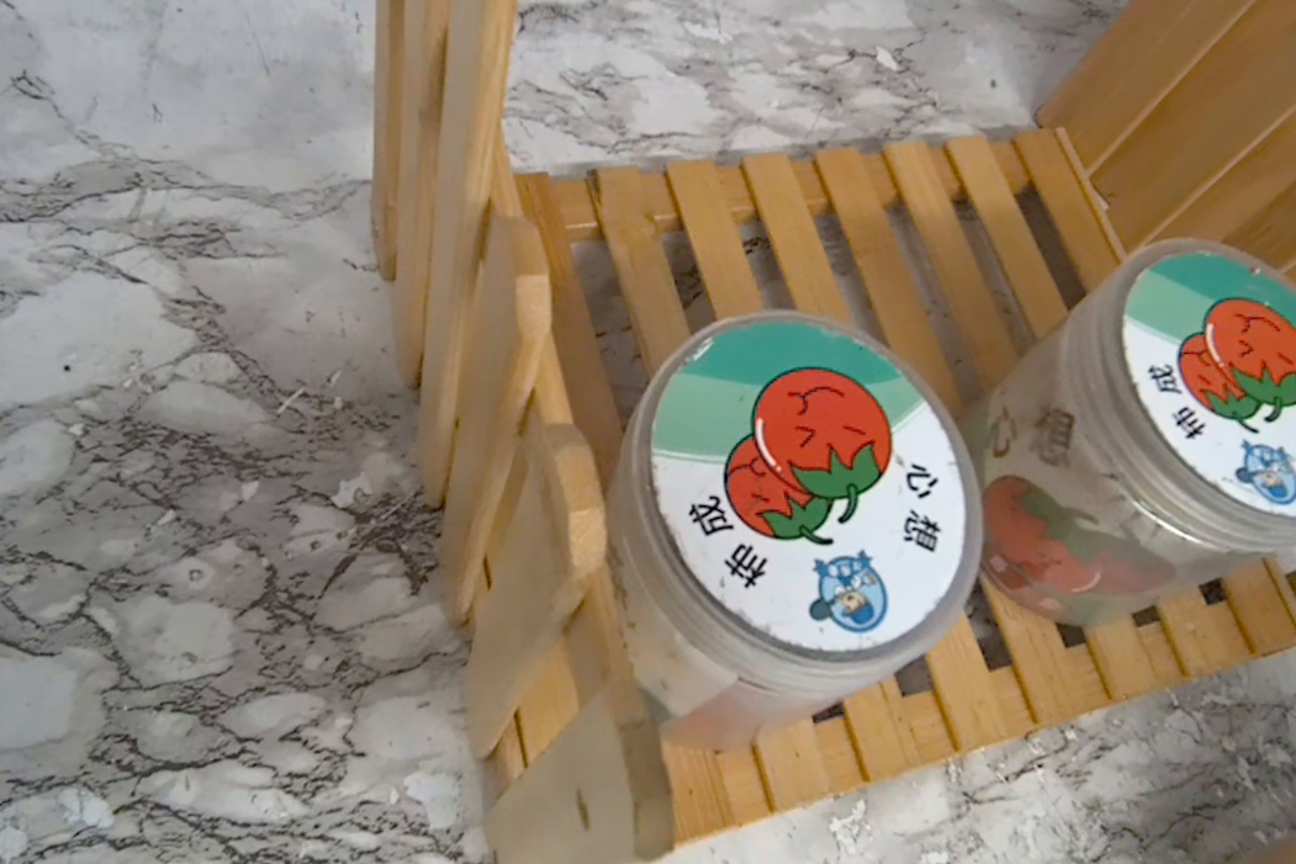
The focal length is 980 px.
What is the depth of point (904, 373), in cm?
23.5
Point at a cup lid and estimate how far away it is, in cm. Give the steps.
Pixel: (805, 465)
Endpoints: (756, 317), (864, 661)
Apparent size = sqrt((864 - 756)^2 + (661 - 317)^2) = 361 px
True size ≈ 7.7 cm
Distance = focal length * true size / apparent size = 980 * 7.7 / 361 = 20.9 cm
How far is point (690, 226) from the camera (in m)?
0.351
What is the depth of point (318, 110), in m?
0.354
